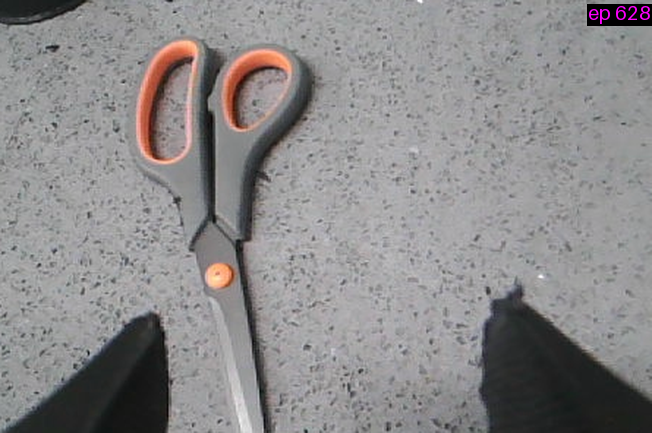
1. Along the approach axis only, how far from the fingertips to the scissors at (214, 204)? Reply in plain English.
Something like 164 mm.
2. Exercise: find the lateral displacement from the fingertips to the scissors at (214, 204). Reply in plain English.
Maybe 44 mm left.
